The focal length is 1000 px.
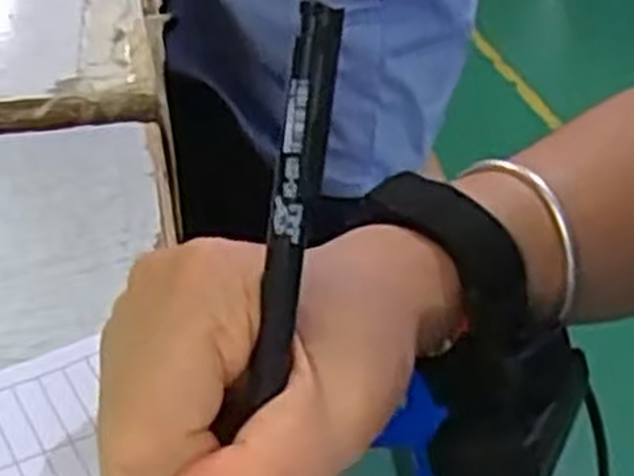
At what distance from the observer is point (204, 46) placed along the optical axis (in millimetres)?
937

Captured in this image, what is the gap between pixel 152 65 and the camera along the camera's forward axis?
45.8cm

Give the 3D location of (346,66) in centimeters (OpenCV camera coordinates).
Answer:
(2.7, -16.1, 92.0)

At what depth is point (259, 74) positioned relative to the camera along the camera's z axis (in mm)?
959

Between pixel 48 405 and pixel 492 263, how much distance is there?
134 mm

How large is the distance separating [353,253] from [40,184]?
16.3 cm

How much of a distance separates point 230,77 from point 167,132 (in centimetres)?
53.1

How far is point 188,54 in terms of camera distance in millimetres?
931

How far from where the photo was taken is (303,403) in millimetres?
224

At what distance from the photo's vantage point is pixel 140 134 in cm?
41.9

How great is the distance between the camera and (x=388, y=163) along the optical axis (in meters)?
0.989

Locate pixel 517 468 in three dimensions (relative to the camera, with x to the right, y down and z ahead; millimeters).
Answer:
(57, 65, 293)

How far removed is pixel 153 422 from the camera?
0.210 metres

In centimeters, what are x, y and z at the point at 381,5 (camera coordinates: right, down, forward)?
(5.9, -21.6, 91.1)

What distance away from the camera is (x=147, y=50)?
1.541 feet

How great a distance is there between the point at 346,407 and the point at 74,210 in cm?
17.9
